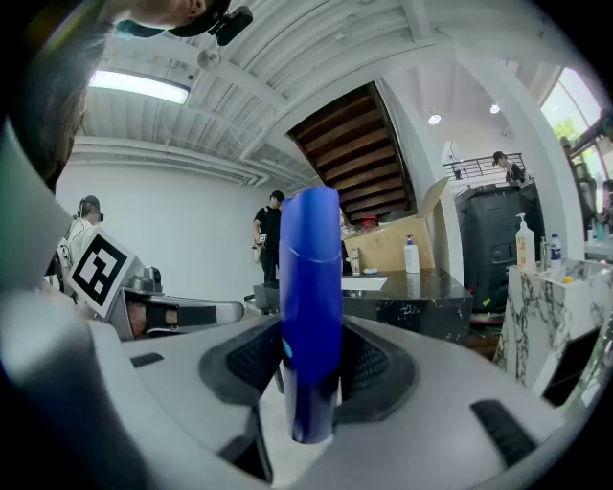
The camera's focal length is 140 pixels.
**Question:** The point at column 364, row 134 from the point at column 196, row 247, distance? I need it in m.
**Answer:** The distance is about 3.086 m.

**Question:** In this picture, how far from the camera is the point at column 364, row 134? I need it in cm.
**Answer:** Maybe 168.6 cm.

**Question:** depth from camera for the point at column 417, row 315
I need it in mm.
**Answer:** Estimated at 333 mm.

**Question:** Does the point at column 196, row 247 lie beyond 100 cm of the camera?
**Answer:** Yes.

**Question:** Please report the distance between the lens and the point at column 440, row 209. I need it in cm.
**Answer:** It's about 79.8 cm away.

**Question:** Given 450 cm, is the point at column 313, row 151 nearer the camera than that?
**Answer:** Yes.

